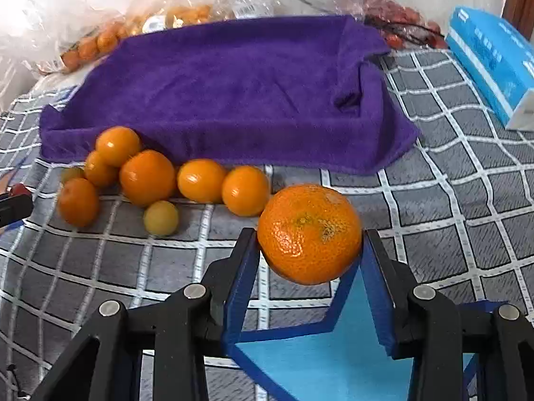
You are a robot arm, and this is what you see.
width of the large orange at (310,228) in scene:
4.0 centimetres
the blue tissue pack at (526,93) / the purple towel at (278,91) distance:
23.3 centimetres
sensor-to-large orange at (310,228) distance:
10.2 centimetres
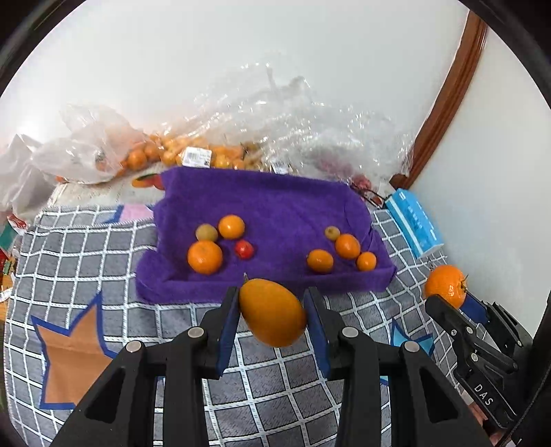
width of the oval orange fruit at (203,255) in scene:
4.1 centimetres
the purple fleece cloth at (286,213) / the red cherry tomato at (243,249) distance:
12.0 centimetres
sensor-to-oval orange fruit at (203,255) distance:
23.0 centimetres
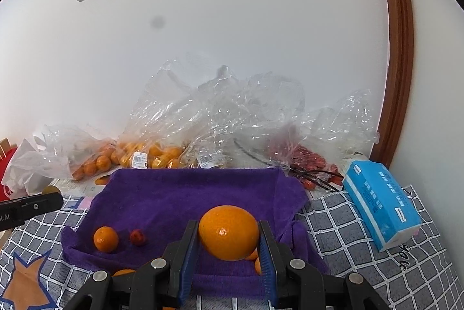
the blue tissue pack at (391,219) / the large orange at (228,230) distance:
25.4 centimetres
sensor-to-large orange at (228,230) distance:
9.9 centimetres
